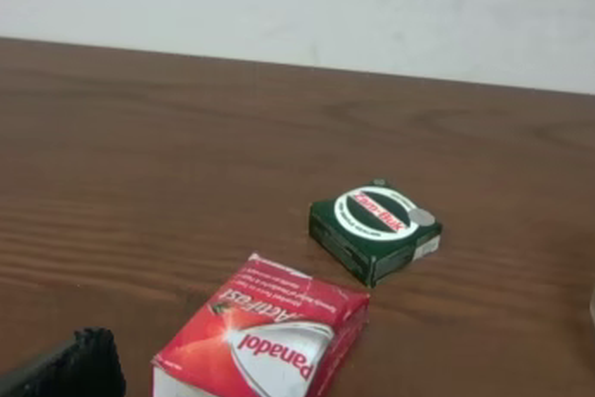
- the dark green Zam-Buk ointment box at pixel (x=375, y=230) how wide
- 0.062 metres
